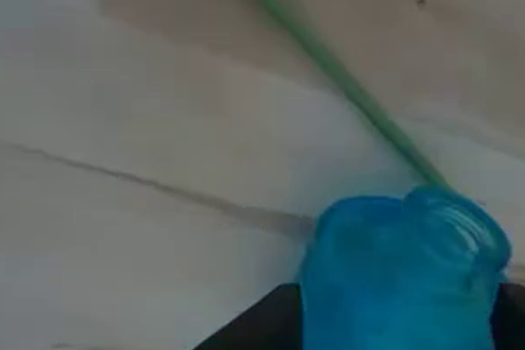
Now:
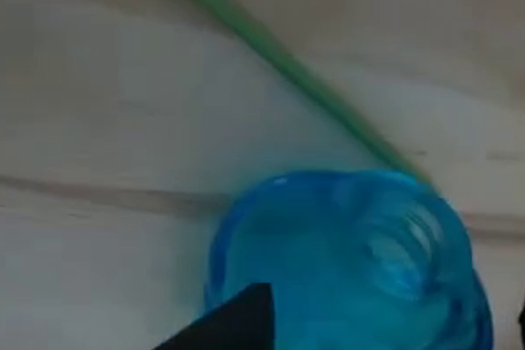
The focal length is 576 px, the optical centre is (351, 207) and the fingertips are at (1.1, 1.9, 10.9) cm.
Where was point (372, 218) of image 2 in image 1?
[427, 218]
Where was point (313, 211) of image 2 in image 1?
[383, 213]
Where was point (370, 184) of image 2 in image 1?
[424, 194]
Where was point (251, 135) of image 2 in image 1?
[340, 168]
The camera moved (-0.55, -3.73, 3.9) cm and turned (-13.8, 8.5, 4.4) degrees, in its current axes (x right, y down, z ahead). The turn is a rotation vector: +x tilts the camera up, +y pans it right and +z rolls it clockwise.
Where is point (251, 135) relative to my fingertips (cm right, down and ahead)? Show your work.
In image 1: (340, 168)
Lens distortion: small
Corrected for the turn = (340, 168) rotated by (13.8, -8.5, -4.4) degrees = (242, 26)
Shift in y = 26 - 135 = -109 px
Pixels from centre = 26 - 207 = -181 px
Depth = (focal length * move down - pixels from centre * move ahead) / shift = (576 * (-3.73) - (-181) * 3.9) / (-109) = (-2148.48 - (-705.9)) / (-109) = -1442.58 / (-109) = 13.2 cm
Right of the camera = (x - centre x) * depth / focal length = (251 - 351) * 13.2 / 576 = -2.3 cm
Down from the camera = (y - centre y) * depth / focal length = (135 - 207) * 13.2 / 576 = -1.6 cm
From the fingertips = (right, down, depth) - fingertips = (-2.3, -1.6, 13.2) - (1.1, 1.9, 10.9) = (-3.4, -3.5, 2.3) cm
Is that point where the fingertips would close? no
